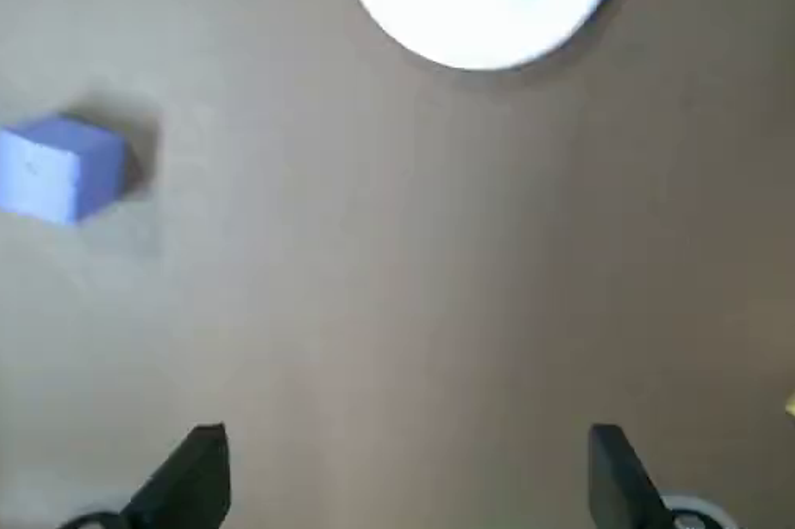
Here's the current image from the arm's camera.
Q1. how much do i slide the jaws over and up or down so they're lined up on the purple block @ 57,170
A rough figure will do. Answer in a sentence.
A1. The in-plane displacement between the gripper axis and the purple block @ 57,170 amounts to 27cm to the left and 5cm up.

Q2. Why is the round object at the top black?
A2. The round object at the top isn't black; it's white.

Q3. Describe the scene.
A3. A plain grey-brown surface holds a bluish-purple block on the left and a white round object cut off by the top edge. A tiny bit of something yellow shows at the right edge. Two dark gripper fingers reach in from the bottom, with nothing between them.

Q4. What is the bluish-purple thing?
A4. A small block

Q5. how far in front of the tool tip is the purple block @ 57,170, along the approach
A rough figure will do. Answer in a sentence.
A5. The forward distance from the fingertips along the tool axis to the purple block @ 57,170 is 28cm.

